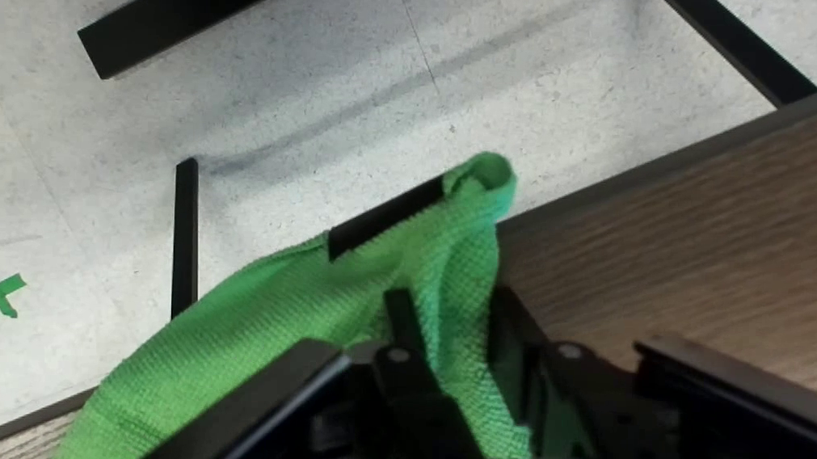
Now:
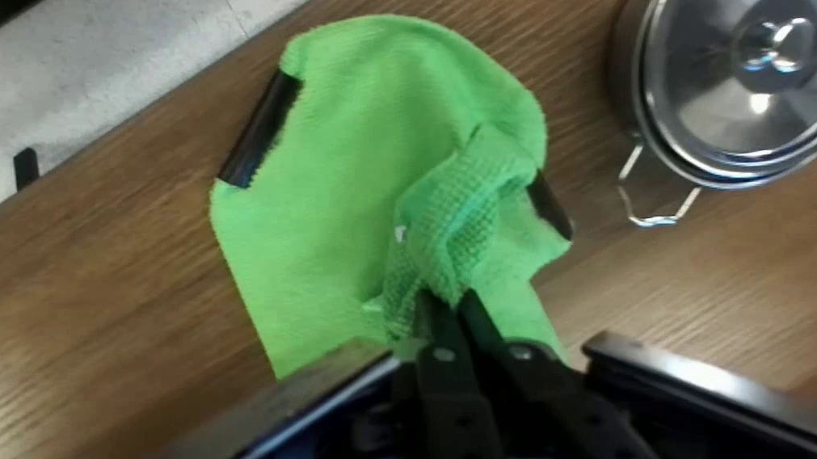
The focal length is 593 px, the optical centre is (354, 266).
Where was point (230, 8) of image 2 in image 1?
[418, 40]
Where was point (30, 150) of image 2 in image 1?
[192, 160]
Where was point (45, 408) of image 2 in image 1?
out of view
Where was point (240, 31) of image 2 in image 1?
[423, 66]
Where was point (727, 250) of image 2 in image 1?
out of view
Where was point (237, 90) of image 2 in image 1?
[555, 269]
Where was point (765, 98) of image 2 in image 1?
out of view
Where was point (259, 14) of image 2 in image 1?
[447, 50]
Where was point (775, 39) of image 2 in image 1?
out of view
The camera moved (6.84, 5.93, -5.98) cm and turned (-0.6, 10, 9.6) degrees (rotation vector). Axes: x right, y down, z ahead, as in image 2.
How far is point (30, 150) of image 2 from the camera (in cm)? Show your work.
In image 1: (192, 160)
Lens distortion: small
Corrected for the turn = (192, 160) rotated by (0.6, -10, -9.6) degrees = (56, 186)
Parallax in y = 186 − 150 = 36 px
Pixels from centre = 186 − 266 = -80 px
Depth = (focal length × move down − pixels from centre × move ahead) ÷ parallax = (593 × 5.93 − (-80) × (-5.98)) ÷ 36 = (3516.49 − 478.4) ÷ 36 = 3038.09 ÷ 36 = 84.4 cm
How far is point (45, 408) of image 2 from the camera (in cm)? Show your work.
In image 1: out of view, so can't triangulate
Depth by eye ≈ 26.0 cm
